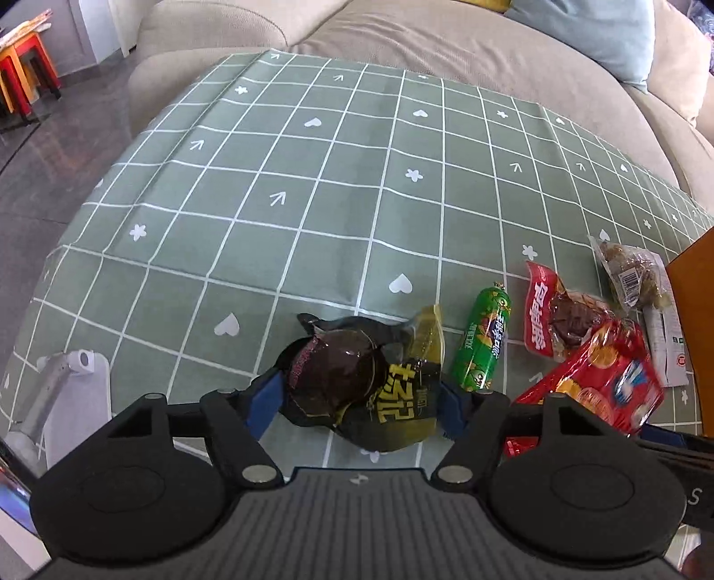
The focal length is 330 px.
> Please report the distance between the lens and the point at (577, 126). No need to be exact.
Somewhere near 338 mm.
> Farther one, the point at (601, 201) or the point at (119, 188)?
The point at (601, 201), I'd say.
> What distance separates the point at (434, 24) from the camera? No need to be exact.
Its depth is about 421 mm.
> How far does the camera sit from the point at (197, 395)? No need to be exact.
Approximately 162 mm.
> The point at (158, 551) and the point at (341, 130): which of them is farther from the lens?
The point at (341, 130), by depth.
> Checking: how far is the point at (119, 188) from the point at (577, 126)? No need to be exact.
Best guess: 539 mm.
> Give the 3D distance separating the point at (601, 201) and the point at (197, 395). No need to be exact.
That's roughly 386 mm.
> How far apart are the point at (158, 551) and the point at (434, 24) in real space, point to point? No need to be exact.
About 668 mm, straight-line.
